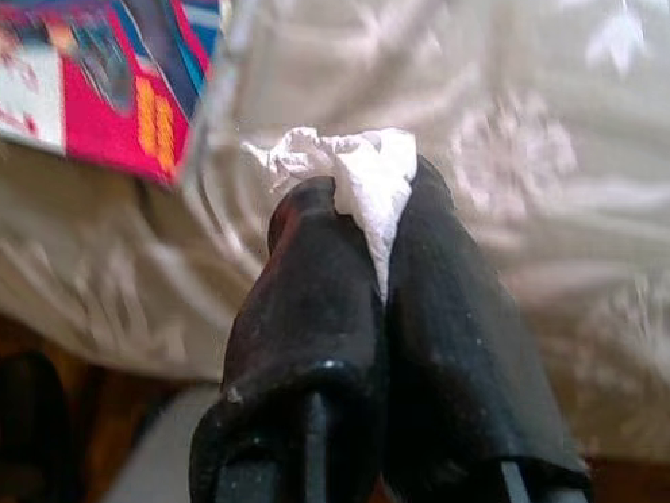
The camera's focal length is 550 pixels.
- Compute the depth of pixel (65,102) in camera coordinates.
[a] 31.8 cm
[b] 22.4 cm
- b
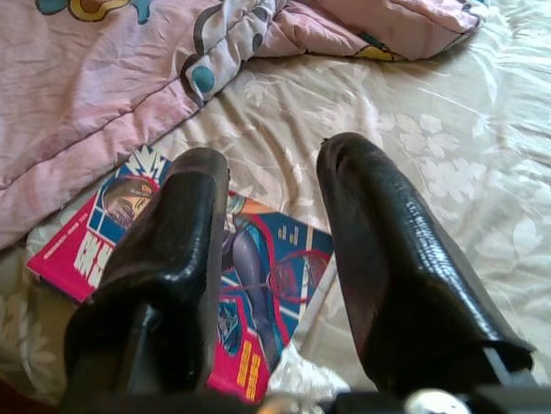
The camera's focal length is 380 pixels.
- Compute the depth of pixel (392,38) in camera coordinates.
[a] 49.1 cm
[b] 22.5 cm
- a
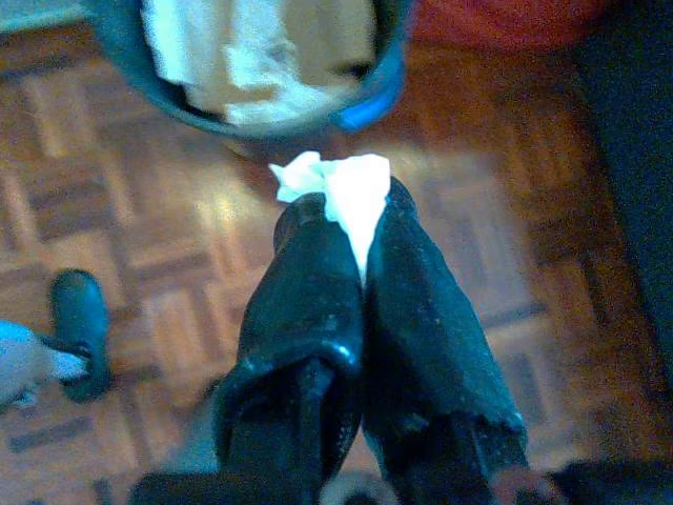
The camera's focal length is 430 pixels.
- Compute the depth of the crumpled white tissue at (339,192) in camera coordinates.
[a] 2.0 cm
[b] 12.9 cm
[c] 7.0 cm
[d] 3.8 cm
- c
